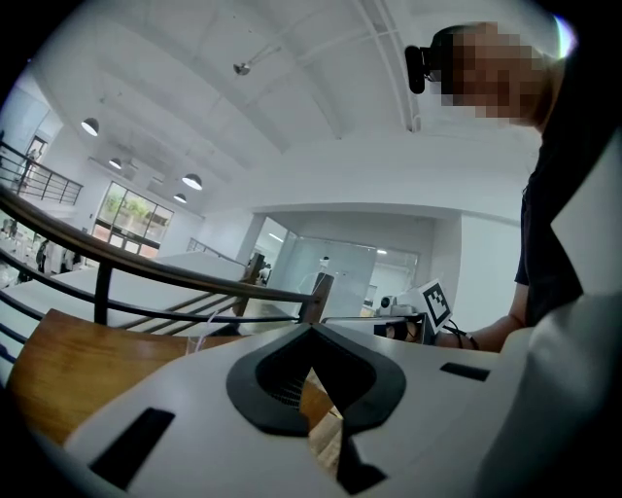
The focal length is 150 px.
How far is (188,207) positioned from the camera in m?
5.643

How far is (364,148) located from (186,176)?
12.490ft

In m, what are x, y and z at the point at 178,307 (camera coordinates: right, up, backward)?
(-1.899, -0.826, -1.609)

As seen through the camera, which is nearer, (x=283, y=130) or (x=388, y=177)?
(x=388, y=177)

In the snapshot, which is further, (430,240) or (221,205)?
(221,205)

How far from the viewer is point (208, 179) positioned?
4595mm

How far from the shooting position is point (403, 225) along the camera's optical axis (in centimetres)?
311.0

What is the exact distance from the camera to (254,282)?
253.9 centimetres

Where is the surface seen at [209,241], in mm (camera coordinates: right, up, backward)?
(-3656, 312, -4706)

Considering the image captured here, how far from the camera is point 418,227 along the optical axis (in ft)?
9.614

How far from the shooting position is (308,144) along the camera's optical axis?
269.0 centimetres

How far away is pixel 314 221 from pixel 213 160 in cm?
381.2

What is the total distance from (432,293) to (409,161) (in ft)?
6.461

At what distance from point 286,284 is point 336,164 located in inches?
143.26

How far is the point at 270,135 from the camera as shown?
2748 millimetres

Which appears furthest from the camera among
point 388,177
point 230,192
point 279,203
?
point 230,192

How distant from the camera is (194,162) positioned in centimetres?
378.9
